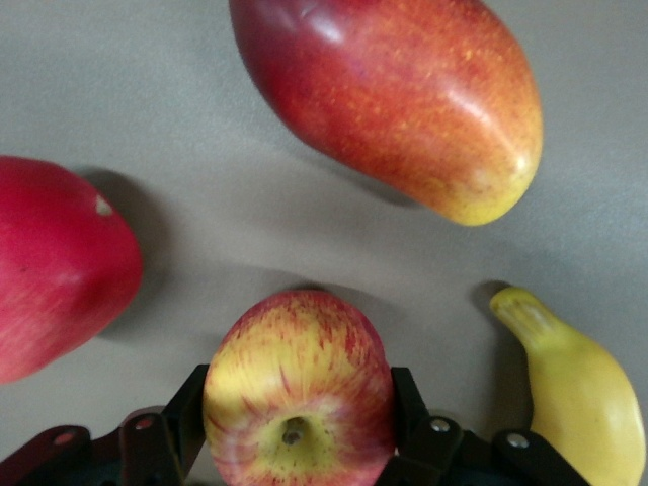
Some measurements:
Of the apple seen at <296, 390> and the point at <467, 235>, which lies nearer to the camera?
apple seen at <296, 390>
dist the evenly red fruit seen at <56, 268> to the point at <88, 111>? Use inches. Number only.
3.1
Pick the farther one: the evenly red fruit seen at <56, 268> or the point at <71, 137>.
point at <71, 137>
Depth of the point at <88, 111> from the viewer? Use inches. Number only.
6.5
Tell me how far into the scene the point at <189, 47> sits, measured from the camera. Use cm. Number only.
15.9
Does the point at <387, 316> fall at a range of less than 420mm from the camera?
yep
